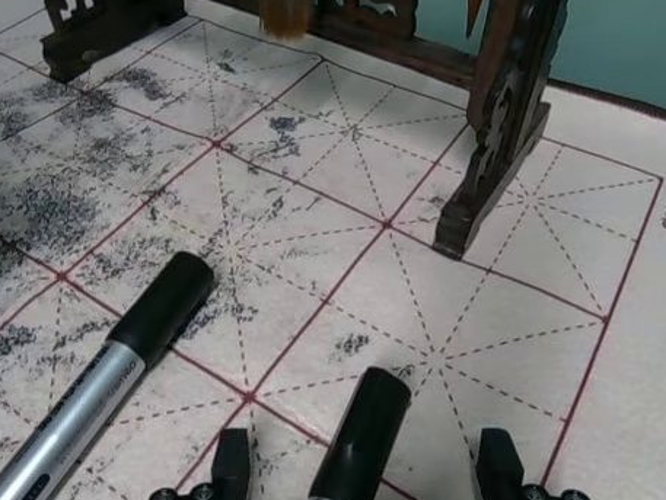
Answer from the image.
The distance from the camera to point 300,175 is 28.3 cm.
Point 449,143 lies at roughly 29.9 cm from the camera.
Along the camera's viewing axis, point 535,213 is 26.4 cm out.
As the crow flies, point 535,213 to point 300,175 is 11.2 cm.
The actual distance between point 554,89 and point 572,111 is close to 2.0 cm.
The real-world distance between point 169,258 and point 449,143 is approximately 15.2 cm.
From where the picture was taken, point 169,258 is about 24.9 cm away.
